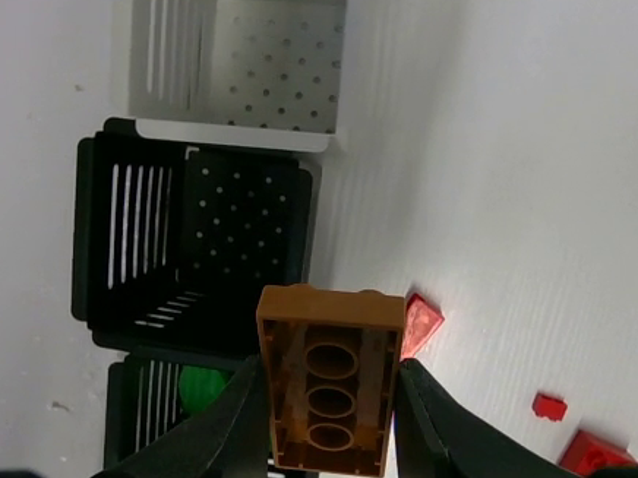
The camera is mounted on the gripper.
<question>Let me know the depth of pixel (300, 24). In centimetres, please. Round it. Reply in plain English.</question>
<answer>In camera coordinates, pixel (300, 24) has a depth of 30 cm.</answer>
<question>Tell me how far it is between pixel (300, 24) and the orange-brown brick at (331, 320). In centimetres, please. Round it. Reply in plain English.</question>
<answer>Measured in 3D, the distance from pixel (300, 24) to the orange-brown brick at (331, 320) is 22 cm.</answer>
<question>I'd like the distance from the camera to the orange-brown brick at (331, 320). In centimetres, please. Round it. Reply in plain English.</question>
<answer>In this image, the depth of the orange-brown brick at (331, 320) is roughly 12 cm.</answer>
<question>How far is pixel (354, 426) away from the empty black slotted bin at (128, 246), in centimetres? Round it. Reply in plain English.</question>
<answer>A string stretched from pixel (354, 426) to the empty black slotted bin at (128, 246) would measure 15 cm.</answer>
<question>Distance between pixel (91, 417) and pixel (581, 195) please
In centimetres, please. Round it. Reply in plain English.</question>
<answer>Measured point to point, pixel (91, 417) and pixel (581, 195) are 30 cm apart.</answer>
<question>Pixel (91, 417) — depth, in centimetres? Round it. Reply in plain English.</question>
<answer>Along the camera's viewing axis, pixel (91, 417) is 33 cm out.</answer>
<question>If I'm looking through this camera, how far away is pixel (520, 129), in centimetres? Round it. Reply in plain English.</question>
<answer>The z-distance from the camera to pixel (520, 129) is 30 cm.</answer>
